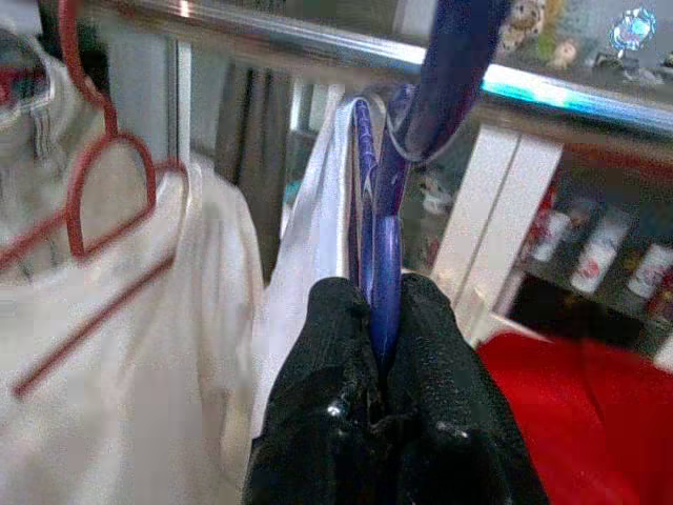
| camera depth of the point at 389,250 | 0.08 meters. |
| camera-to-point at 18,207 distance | 0.29 meters. |
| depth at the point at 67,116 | 0.30 meters. |
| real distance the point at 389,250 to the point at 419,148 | 0.02 meters. |
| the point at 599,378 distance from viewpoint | 0.20 meters. |
